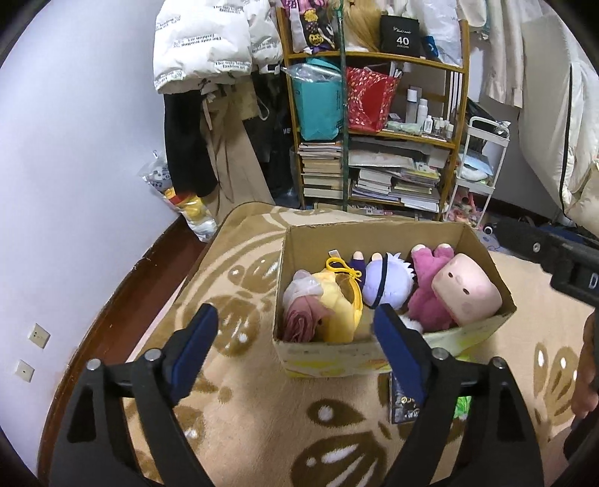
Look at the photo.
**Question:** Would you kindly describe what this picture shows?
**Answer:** The picture shows a robotic gripper in front of an open box of plush toys on a tan patterned blanket, with a cluttered shelf and hanging clothes behind it.

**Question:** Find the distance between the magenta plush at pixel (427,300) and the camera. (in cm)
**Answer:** 24.0 centimeters

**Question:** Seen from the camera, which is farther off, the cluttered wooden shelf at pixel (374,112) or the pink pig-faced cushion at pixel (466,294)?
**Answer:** The cluttered wooden shelf

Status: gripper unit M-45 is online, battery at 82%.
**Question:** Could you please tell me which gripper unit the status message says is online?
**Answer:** The gripper unit that is online is M-45.

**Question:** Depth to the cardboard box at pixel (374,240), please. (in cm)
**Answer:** 27.7 centimeters

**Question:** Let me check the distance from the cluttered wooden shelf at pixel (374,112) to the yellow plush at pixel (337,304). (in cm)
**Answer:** 80.5 centimeters

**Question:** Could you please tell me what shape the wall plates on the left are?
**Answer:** The wall plates on the left are square.

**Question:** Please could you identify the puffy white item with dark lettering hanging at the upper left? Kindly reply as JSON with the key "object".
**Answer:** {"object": "puffer jacket"}

